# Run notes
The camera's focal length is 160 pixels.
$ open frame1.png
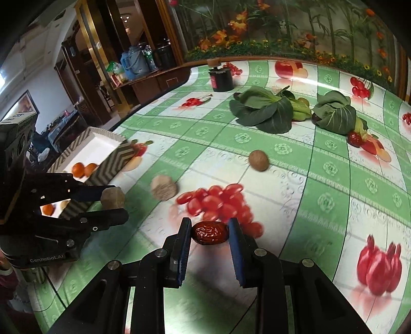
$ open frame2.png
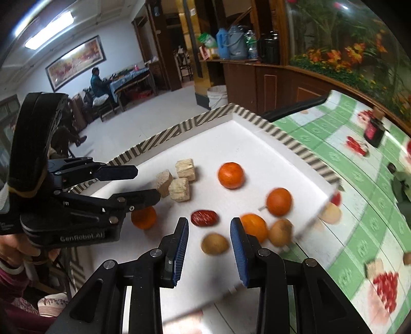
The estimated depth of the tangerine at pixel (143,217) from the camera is 16.3 cm.
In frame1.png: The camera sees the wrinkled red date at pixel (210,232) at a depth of 11.2 cm.
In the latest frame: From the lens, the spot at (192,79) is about 355.3 cm away.
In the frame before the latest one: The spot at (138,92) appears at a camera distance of 132.8 cm.
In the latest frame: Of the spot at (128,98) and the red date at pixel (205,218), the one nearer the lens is the red date at pixel (205,218).
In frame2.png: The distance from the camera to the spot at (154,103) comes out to 273.7 cm.
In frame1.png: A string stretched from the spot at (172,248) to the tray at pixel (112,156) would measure 19.5 cm.
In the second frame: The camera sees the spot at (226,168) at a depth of 18.2 cm.
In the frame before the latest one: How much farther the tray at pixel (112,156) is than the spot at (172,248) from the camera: 12.8 cm.
